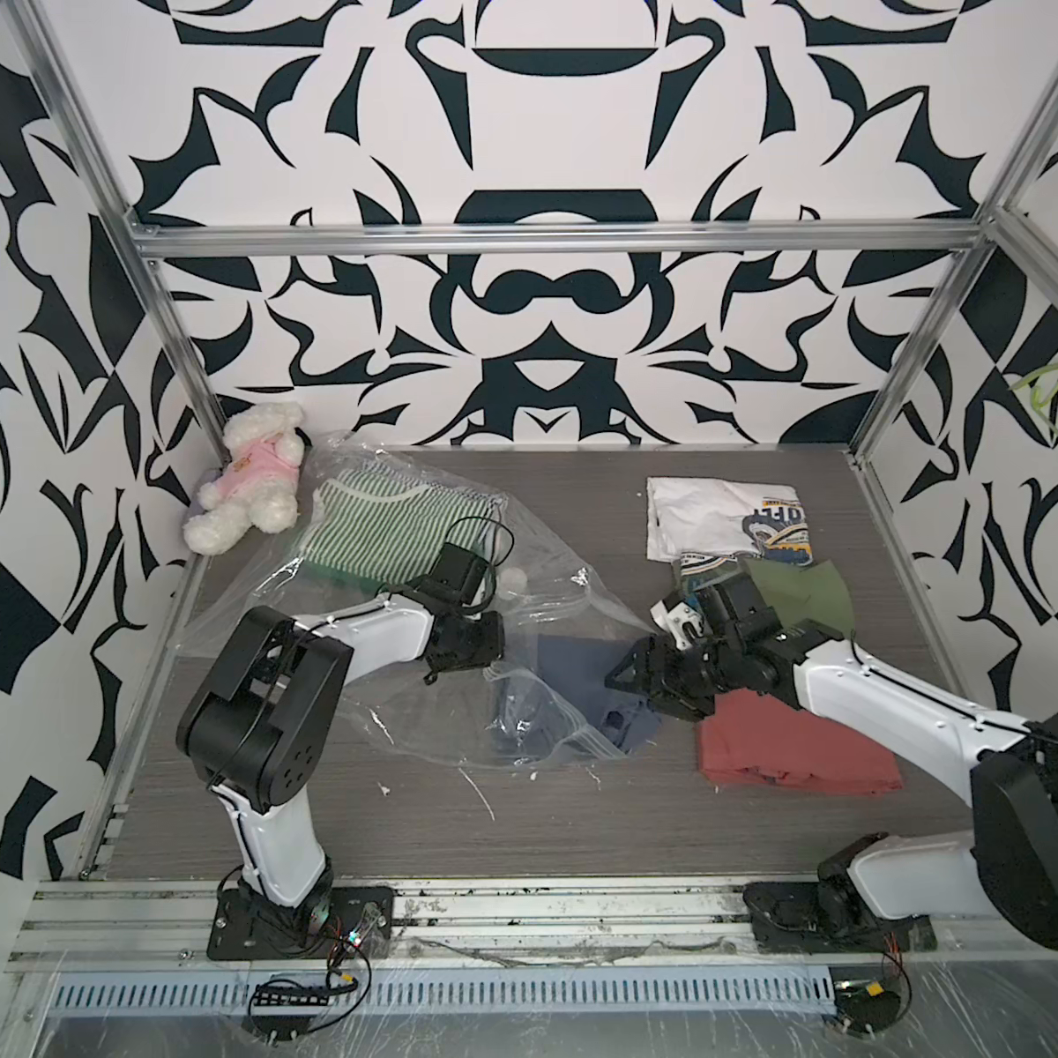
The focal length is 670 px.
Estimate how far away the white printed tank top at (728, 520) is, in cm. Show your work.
True span ≈ 25.8 cm
Edges: (647, 515), (808, 525)
Span in the image = √((808 − 647)² + (525 − 515)²) = 161 px
Depth = focal length × true span ÷ span in the image = 670 × 25.8 ÷ 161 = 107.4 cm
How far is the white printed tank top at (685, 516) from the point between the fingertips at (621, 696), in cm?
38.3
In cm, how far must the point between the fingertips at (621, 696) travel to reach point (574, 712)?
6.7
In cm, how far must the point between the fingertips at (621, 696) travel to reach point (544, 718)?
10.4
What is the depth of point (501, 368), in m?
1.13
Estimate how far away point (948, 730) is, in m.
0.49
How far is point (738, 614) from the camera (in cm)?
69.5
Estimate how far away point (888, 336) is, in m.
1.09
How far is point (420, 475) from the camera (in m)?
1.16
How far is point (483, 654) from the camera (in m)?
0.86
